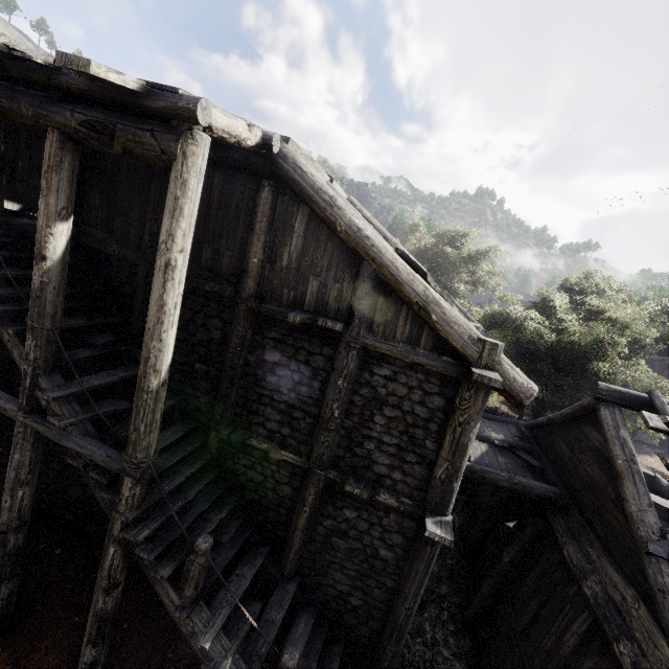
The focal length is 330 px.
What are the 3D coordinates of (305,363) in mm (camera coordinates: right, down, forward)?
(-591, 591, 6875)

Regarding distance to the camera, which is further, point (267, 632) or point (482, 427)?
point (482, 427)

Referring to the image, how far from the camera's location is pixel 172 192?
183 inches

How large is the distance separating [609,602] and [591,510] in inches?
74.0

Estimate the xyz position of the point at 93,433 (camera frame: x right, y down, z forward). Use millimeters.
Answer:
(-4271, 1751, 5930)

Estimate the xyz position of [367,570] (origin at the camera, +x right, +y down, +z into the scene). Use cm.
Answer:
(69, 495, 703)

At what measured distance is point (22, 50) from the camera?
435 centimetres

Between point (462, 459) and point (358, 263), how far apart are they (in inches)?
161

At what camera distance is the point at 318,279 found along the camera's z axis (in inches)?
260

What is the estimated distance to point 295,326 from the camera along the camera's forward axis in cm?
684

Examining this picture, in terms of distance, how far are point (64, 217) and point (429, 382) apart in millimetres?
6751

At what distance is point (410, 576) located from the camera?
6.66 metres

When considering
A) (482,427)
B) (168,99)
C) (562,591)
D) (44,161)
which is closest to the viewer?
(168,99)

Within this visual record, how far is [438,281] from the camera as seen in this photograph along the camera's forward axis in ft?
64.1

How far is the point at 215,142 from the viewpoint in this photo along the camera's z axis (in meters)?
6.67

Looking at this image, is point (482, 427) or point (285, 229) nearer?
point (285, 229)

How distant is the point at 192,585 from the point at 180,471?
2.05 m

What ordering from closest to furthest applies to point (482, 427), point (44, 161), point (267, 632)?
point (44, 161), point (267, 632), point (482, 427)

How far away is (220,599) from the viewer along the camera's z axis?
6066 mm

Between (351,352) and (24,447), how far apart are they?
6105 mm

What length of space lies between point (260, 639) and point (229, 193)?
862 cm

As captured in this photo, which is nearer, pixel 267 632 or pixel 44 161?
pixel 44 161

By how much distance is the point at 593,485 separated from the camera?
7328mm
